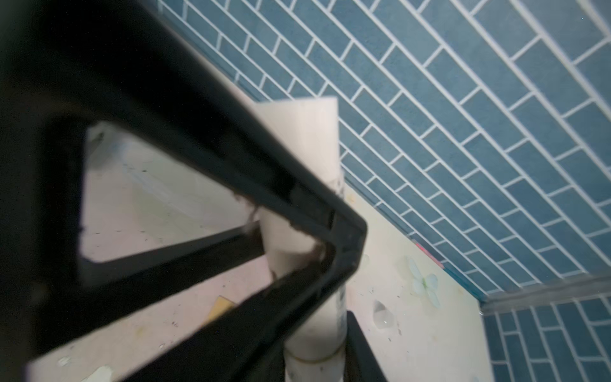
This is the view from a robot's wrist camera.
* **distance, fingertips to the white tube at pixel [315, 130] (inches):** 3.1
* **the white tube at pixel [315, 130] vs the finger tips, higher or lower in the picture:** higher
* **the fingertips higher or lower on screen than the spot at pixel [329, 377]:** higher
